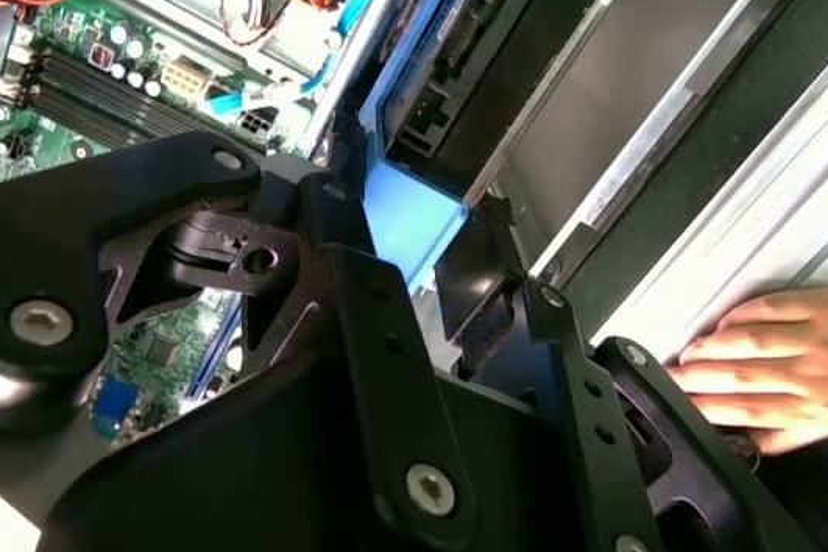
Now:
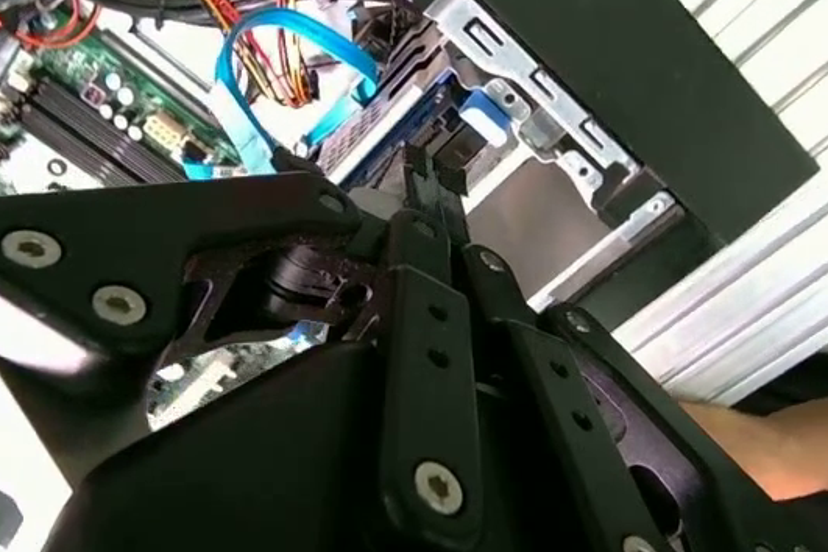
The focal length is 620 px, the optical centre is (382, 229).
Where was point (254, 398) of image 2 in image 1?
on the gripper
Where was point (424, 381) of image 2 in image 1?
on the gripper
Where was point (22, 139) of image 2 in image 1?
[39, 128]
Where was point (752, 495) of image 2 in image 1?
on the gripper
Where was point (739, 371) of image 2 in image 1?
out of view
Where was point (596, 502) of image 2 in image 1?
on the gripper
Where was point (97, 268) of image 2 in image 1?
on the gripper
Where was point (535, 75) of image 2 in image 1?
out of view
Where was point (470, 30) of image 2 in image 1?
out of view
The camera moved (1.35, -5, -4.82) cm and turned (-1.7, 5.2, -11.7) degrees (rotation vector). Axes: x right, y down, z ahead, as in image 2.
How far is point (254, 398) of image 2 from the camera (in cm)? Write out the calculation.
Match in image 1: it moves with the camera, so can't triangulate
Estimated depth ≈ 7.3 cm
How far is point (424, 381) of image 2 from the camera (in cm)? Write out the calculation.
Match in image 1: it moves with the camera, so can't triangulate
Estimated depth ≈ 7.7 cm
